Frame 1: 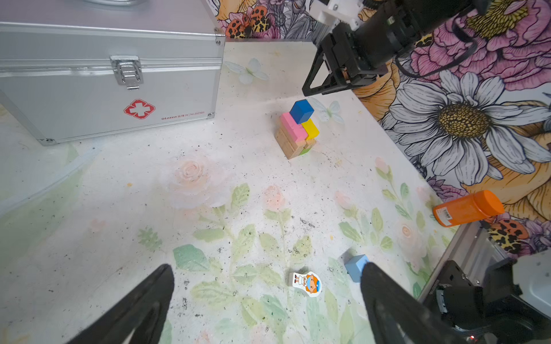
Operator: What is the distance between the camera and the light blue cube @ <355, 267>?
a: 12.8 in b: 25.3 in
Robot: a
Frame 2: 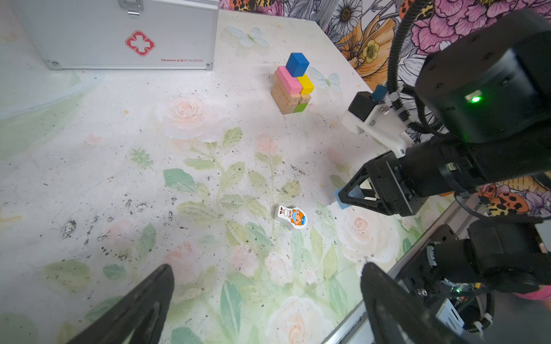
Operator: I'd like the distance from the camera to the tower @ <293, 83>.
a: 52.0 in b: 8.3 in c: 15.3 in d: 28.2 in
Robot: c
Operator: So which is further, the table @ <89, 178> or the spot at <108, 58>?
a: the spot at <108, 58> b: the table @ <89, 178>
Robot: a
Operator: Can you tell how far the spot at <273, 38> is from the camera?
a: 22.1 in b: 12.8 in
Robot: a
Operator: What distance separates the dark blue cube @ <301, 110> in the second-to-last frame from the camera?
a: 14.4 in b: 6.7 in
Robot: a
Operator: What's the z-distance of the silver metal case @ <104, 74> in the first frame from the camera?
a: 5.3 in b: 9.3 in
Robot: b
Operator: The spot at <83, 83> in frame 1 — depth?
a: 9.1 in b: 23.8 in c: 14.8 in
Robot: a
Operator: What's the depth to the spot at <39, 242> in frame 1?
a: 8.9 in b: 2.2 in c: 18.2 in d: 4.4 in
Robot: a
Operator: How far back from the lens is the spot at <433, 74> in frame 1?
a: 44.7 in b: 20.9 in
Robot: b
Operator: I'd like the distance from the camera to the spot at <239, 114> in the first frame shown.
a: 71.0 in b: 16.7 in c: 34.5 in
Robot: b
